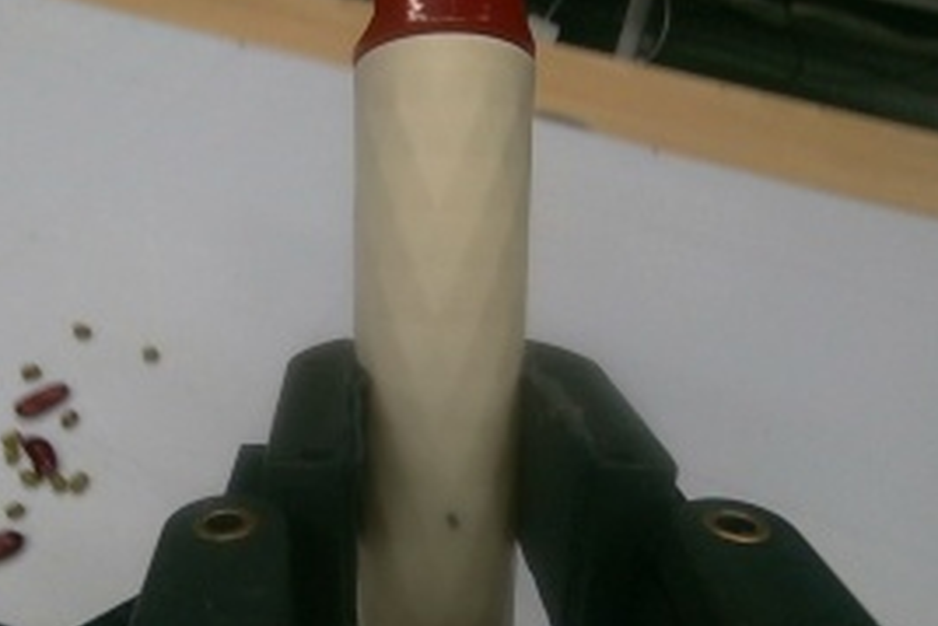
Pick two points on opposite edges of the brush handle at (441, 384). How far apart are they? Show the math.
Actual size ≈ 1.7 cm
Edges: (372, 384), (516, 384)
Apparent size = 516 − 372 = 144 px
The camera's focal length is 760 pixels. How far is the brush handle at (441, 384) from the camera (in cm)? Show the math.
Distance = focal length × actual size / apparent size = 760 × 1.7 / 144 = 9.0 cm
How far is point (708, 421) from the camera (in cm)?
23.5
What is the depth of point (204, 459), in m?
0.226
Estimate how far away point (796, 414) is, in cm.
23.7
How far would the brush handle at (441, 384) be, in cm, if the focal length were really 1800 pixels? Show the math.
Distance = focal length × actual size / apparent size = 1800 × 1.7 / 144 = 21.2 cm
